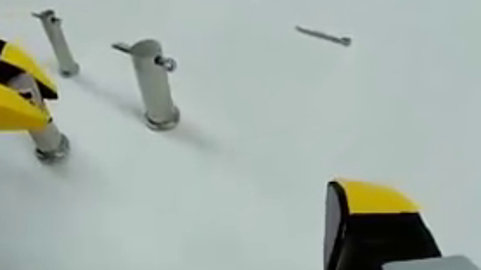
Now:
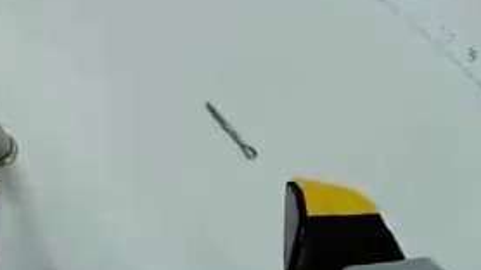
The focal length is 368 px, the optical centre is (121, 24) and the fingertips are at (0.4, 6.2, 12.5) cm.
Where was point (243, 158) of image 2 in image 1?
[342, 45]
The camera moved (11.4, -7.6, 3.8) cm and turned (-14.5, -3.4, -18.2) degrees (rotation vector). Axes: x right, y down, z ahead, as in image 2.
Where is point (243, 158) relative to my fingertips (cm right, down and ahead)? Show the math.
Match in image 1: (342, 45)
Lens distortion: noticeable, but triangulation still works here
Corrected for the turn = (342, 45) rotated by (14.5, 3.4, 18.2) degrees = (367, 26)
Shift in y = 26 − 158 = -132 px
Pixels from centre = 26 − 24 = 2 px
Depth = (focal length × move down − pixels from centre × move ahead) ÷ shift = (368 × (-7.6) − 2 × 3.8) ÷ (-132) = (-2796.8 − 7.6) ÷ (-132) = -2804.4 ÷ (-132) = 21.2 cm
Right of the camera ≈ 7.7 cm
Down from the camera ≈ 8.5 cm
Offset = (right, down, depth) − fingertips = (7.7, 8.5, 21.2) − (0.4, 6.2, 12.5) = (7.3, 2.3, 8.7) cm
Would closing now pinch that exact spot? no
